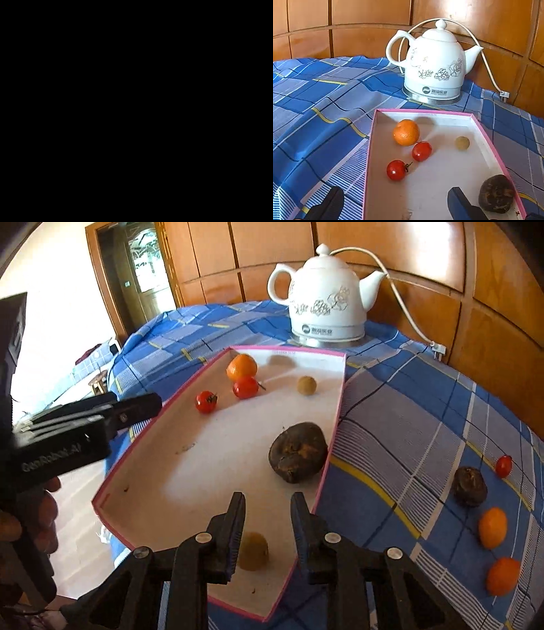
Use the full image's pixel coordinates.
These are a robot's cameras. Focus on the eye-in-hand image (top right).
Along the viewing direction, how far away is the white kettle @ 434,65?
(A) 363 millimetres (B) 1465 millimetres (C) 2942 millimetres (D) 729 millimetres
(A)
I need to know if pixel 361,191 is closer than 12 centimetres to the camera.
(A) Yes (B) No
(B)
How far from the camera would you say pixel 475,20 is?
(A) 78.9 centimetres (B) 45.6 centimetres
(B)
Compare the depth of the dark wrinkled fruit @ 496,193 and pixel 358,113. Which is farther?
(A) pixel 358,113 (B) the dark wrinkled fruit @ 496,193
(A)
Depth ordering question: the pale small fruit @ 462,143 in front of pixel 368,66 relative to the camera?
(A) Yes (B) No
(A)
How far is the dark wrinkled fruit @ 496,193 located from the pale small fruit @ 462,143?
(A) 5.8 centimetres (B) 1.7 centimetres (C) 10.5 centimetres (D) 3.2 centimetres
(C)
